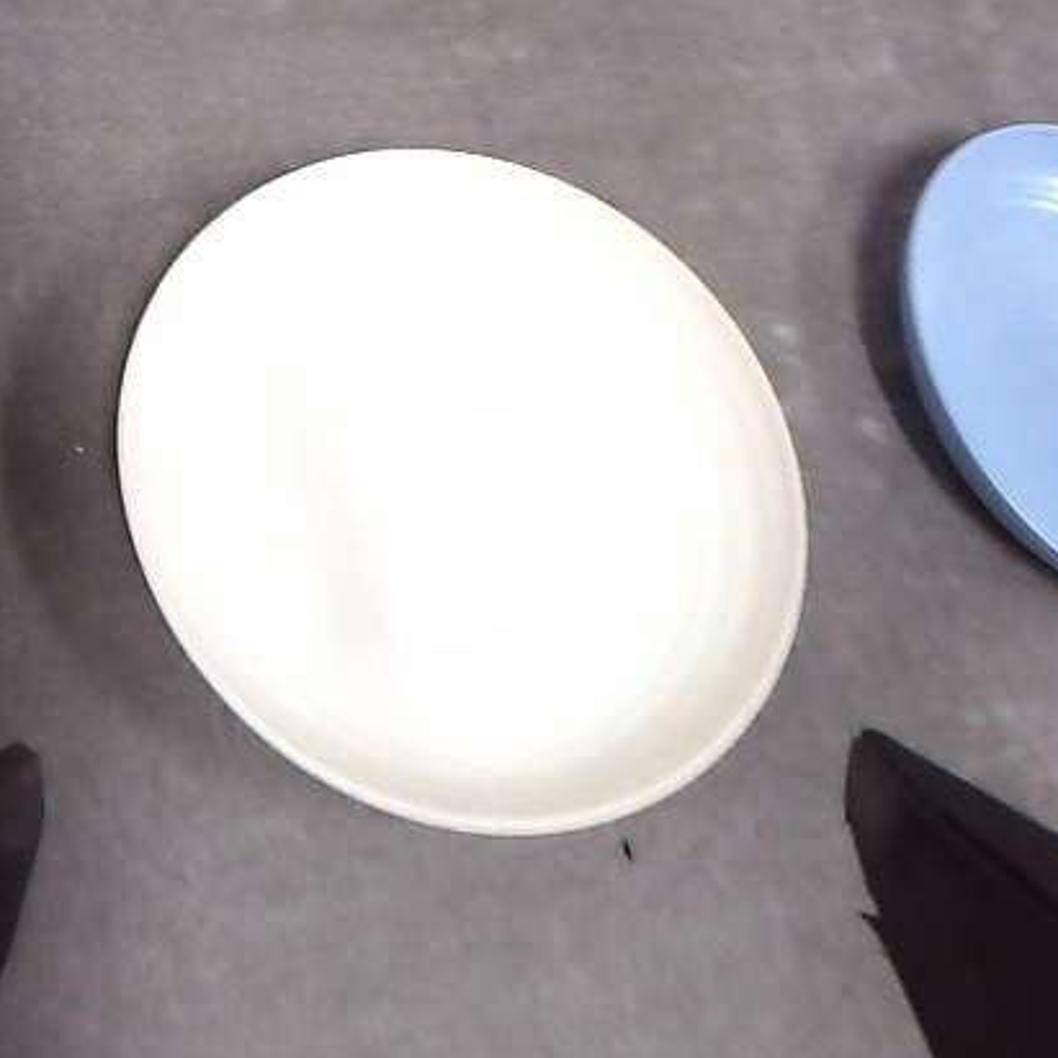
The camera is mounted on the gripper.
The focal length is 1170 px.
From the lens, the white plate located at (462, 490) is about 34 cm away.
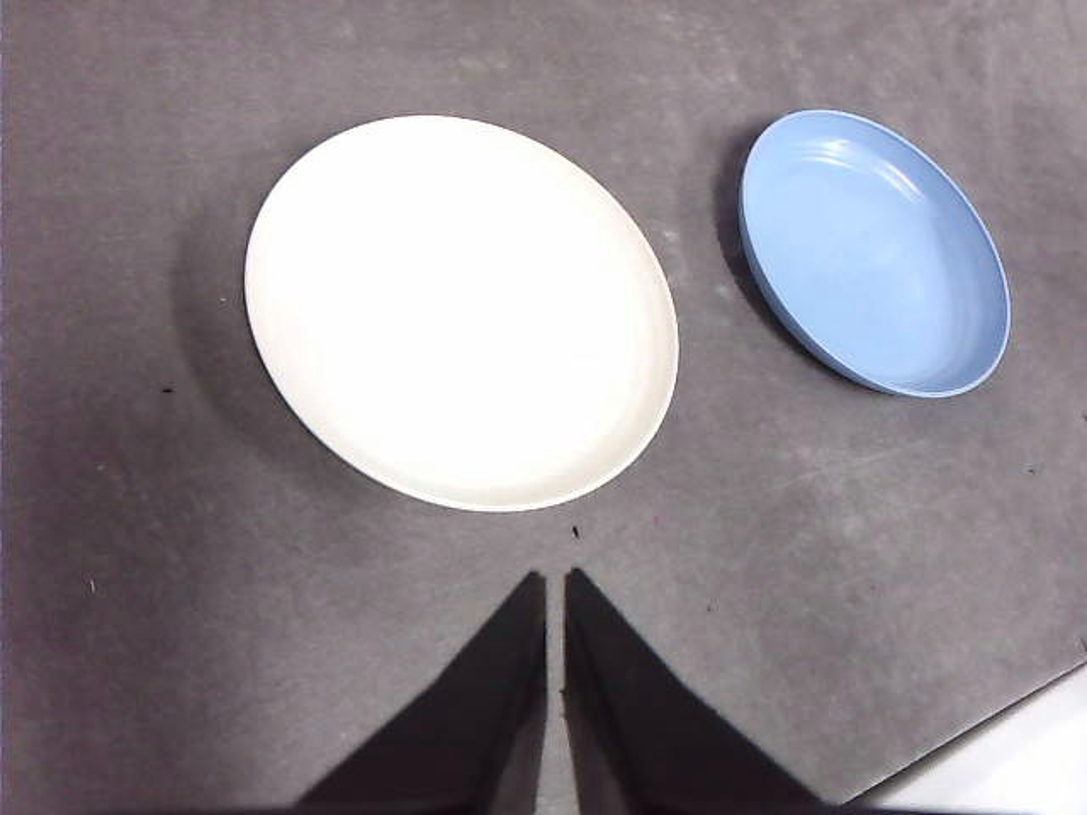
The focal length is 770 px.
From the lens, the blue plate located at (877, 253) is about 50 cm away.
